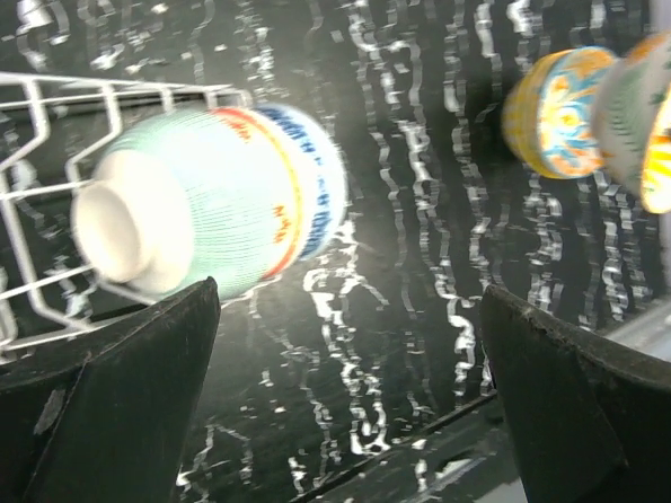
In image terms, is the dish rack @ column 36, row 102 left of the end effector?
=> yes
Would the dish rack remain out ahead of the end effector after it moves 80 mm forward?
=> yes
